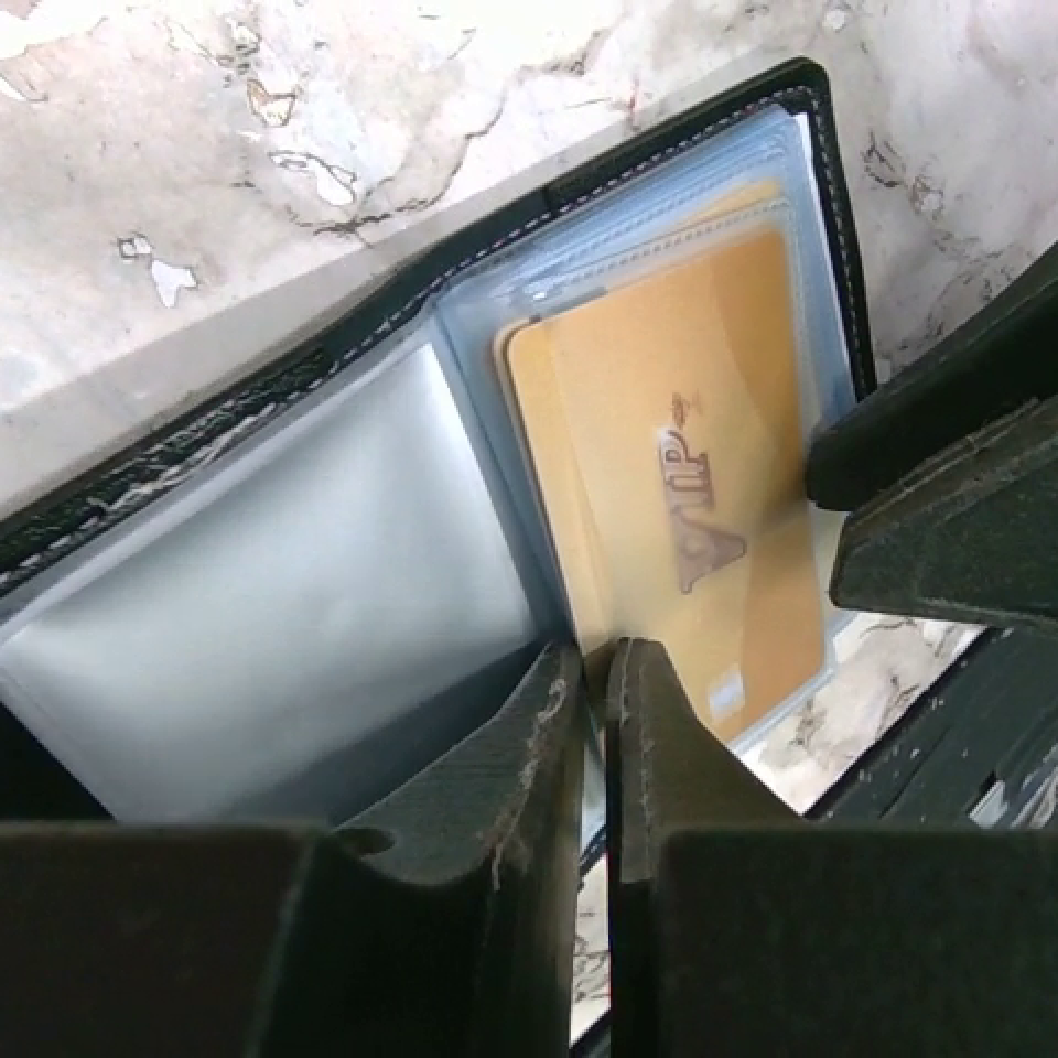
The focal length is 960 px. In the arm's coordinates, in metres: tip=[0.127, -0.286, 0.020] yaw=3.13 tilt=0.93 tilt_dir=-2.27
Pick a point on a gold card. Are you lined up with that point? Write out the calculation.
Gold card: pixel (653, 373)
Going straight down, the gripper lands at: (569, 646)
Gap right in the image ≈ 0.010 m
Gap up in the image ≈ 0.044 m
Image right, in the arm's axes = (cos(yaw), sin(yaw)) = (cos(3.13), sin(3.13)) = (-1.000, 0.012)
Image up, in the arm's axes = (-sin(yaw), cos(yaw)) = (-0.012, -1.000)
Move = gap right * image right + gap up * image up = 0.010 * (-1.000, 0.012) + 0.044 * (-0.012, -1.000) = (-0.011, -0.044) m
Goal = tip + move = (0.127, -0.286) + (-0.011, -0.044) = (0.116, -0.330) m
Length of the move = sqrt((-0.011)^2 + (-0.044)^2) = 0.045 m
Lined up (within 0.02 m)? 0.045 >= 0.02, so no
